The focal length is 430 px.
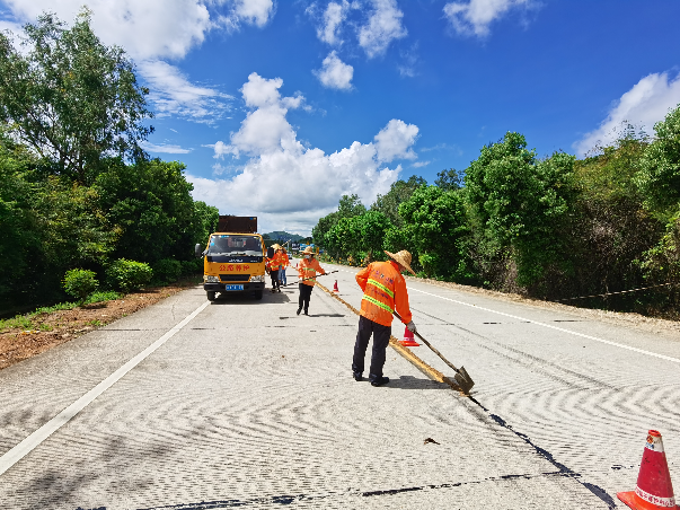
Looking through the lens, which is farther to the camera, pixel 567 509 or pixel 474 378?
pixel 474 378

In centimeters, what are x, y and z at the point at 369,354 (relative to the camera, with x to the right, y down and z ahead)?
(45, 153, 655)

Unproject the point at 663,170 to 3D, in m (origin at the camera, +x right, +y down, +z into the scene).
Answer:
(8.17, -2.12, 10.75)

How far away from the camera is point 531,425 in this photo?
385 centimetres

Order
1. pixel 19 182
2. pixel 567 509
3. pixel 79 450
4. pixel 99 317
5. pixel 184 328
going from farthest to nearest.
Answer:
pixel 19 182 → pixel 99 317 → pixel 184 328 → pixel 79 450 → pixel 567 509

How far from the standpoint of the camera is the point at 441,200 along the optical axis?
2874 centimetres

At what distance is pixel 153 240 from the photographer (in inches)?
857

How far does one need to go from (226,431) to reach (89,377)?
8.89 ft

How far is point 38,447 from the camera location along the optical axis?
3.40 meters

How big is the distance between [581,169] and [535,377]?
1520cm

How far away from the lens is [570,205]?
53.6 ft

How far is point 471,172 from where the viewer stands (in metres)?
20.9

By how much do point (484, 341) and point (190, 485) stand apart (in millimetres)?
6104

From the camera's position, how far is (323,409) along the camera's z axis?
168 inches

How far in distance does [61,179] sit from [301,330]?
755 inches

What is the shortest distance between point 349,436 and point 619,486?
1.96m

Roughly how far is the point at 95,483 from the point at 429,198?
2837 cm

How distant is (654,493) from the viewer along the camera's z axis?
8.35ft

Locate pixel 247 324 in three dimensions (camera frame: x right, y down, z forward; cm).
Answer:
(-208, 156, 960)

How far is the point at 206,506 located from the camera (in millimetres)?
2612

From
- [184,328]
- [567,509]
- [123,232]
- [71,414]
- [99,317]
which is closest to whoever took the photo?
[567,509]

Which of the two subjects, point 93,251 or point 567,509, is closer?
point 567,509
